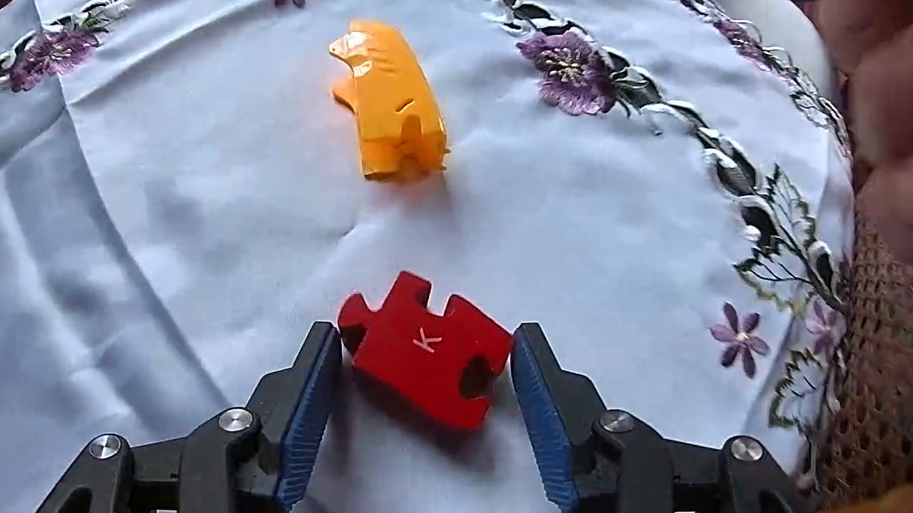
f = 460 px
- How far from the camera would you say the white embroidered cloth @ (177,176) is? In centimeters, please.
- The depth is 14.6 cm.
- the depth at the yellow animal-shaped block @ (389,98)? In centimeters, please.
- About 14.8 cm from the camera.
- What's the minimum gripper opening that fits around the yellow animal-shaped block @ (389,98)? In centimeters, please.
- My estimate is 2.8 cm.
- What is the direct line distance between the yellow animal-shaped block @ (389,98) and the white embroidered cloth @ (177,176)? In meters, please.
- That's roughly 0.081 m.
